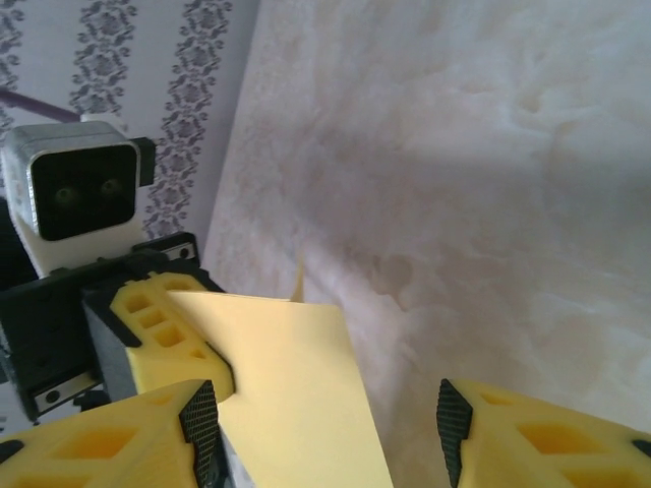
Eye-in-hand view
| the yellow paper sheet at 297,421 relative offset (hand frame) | Left by 1.0 cm, down by 4.1 cm, forward by 2.9 cm |
